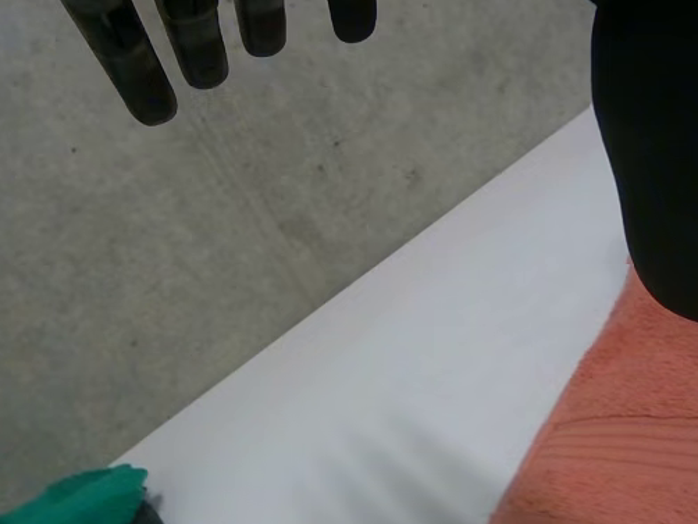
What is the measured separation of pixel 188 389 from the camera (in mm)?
675

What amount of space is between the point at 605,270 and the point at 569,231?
9.8 cm

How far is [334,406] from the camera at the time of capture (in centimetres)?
45.4

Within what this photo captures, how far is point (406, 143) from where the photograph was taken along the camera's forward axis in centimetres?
75.8

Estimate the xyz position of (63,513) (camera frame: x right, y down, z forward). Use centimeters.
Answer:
(-20.9, 18.4, 41.0)

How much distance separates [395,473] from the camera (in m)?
0.336

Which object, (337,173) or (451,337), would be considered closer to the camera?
(451,337)

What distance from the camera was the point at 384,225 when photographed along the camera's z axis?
0.754 metres

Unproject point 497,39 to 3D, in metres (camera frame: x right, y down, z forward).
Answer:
(0.223, -0.335, 0.801)

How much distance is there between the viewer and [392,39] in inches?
29.17

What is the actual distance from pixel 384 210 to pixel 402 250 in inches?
2.44

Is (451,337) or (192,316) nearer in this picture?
(451,337)

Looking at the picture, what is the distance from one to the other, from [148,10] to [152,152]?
163 mm

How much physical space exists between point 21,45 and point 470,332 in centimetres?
55.5

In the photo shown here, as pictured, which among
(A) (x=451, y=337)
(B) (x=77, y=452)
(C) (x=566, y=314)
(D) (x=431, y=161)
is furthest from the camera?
(D) (x=431, y=161)

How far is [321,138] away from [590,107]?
1.496ft

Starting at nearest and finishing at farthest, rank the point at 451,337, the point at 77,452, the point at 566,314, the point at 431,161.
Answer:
the point at 566,314
the point at 451,337
the point at 77,452
the point at 431,161

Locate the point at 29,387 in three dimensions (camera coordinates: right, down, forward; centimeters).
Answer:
(-35.1, 13.8, 61.3)

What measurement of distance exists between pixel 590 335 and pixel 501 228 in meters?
0.270

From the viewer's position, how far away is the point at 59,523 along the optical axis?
401 millimetres

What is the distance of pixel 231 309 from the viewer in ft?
2.254

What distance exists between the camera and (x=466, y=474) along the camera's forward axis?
0.300 metres
